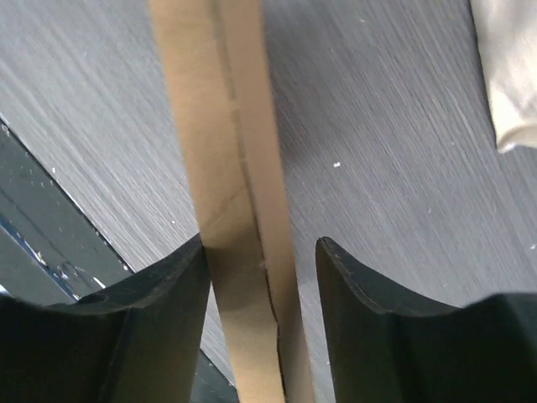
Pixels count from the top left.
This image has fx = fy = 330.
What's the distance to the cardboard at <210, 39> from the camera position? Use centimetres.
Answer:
9.1 cm
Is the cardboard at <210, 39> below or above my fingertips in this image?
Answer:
above
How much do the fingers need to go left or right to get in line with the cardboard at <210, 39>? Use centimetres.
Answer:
left by 1.4 cm
